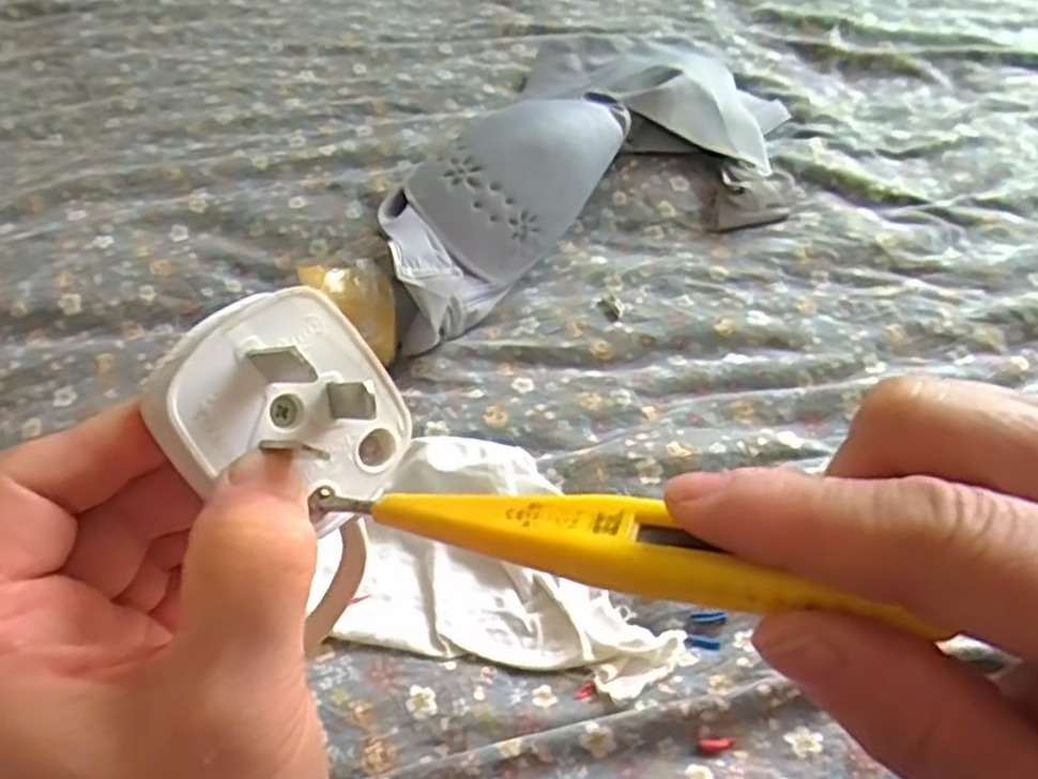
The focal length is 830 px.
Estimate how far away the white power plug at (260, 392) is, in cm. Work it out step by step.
Opposite edges: (140, 412), (410, 414)
Physical span ≈ 6.3 cm
Apparent span = √((410 − 140)² + (414 − 412)²) = 270 px
Distance = focal length × physical span / apparent span = 830 × 6.3 / 270 = 19.4 cm
